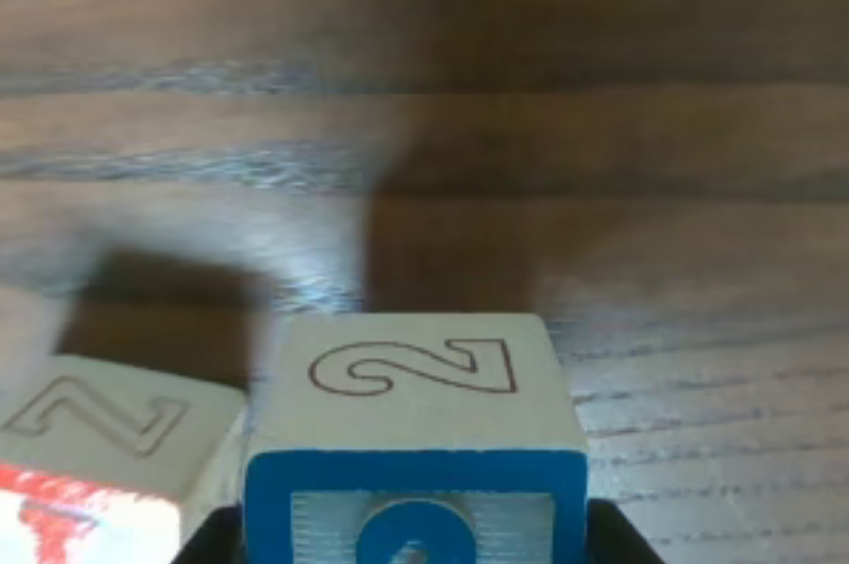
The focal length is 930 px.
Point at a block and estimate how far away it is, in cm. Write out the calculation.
Pixel: (417, 442)
Edges: (246, 518), (582, 518)
Size in the image = 582 - 246 = 336 px
True size ≈ 2.8 cm
Depth = focal length · true size / size in the image = 930 · 2.8 / 336 = 7.8 cm
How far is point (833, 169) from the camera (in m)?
0.116
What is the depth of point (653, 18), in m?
0.113
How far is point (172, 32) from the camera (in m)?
0.120
